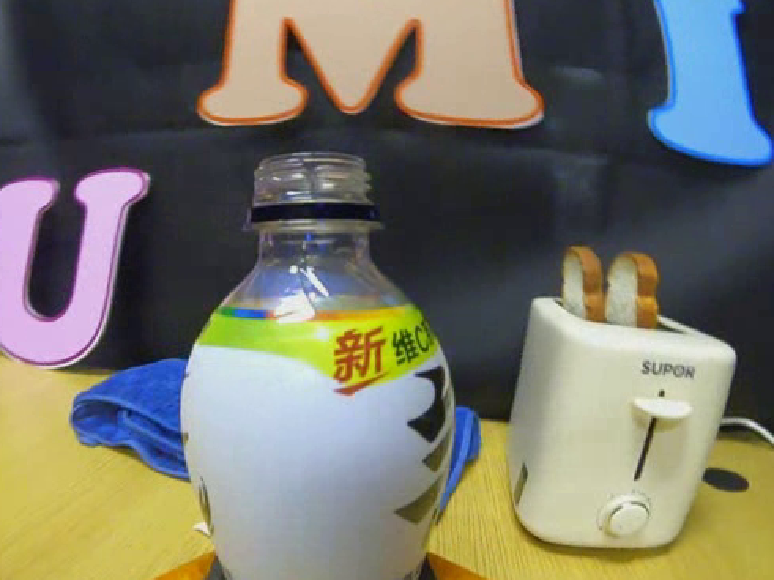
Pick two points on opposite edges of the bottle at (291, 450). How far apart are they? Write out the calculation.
Physical size ≈ 5.4 cm
Edge pixels: (186, 450), (450, 450)
Size in pixels = 450 - 186 = 264 px
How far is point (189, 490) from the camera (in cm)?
36.9
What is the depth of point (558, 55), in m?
0.448
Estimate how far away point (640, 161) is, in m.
0.459
